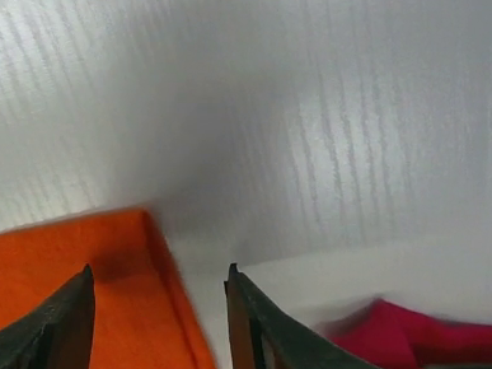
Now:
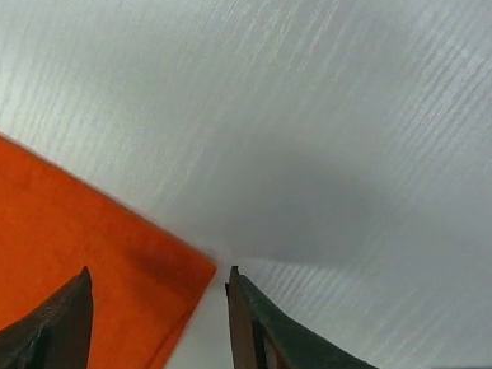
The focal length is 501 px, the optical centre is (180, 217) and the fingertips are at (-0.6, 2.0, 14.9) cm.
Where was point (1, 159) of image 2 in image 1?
out of view
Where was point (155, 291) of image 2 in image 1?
[128, 282]
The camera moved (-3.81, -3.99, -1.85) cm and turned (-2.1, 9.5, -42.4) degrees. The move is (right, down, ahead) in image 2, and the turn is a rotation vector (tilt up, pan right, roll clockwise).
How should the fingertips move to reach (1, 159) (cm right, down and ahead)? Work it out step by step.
Same point in image 1: out of view, so can't triangulate
Depth ≈ 16.8 cm
Right of the camera = (x − centre x) × depth / focal length = (1 − 180) × 16.8 / 501 = -6.0 cm
Down from the camera = (y − centre y) × depth / focal length = (159 − 217) × 16.8 / 501 = -1.9 cm
Offset = (right, down, depth) − fingertips = (-6.0, -1.9, 16.8) − (-0.6, 2.0, 14.9) = (-5.4, -3.9, 1.9) cm
Would closing now pinch that exact spot? no
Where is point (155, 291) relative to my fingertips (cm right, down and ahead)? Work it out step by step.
Same point in image 1: (128, 282)
Lens distortion: small
Without the rotation = (128, 282) rotated by (2.1, -9.5, 42.4) degrees = (24, 183)
Parallax in x = 24 − 155 = -131 px
Pixels from centre = 24 − 180 = -156 px
Depth = (focal length × move right − pixels from centre × move ahead) / parallax = (501 × (-3.81) − (-156) × (-1.85)) / (-131) = (-1908.81 − 288.6) / (-131) = -2197.41 / (-131) = 16.8 cm
Right of the camera = (x − centre x) × depth / focal length = (155 − 180) × 16.8 / 501 = -0.8 cm
Down from the camera = (y − centre y) × depth / focal length = (291 − 217) × 16.8 / 501 = 2.5 cm
Offset = (right, down, depth) − fingertips = (-0.8, 2.5, 16.8) − (-0.6, 2.0, 14.9) = (-0.2, 0.5, 1.9) cm
Would closing now pinch that exact spot? maybe
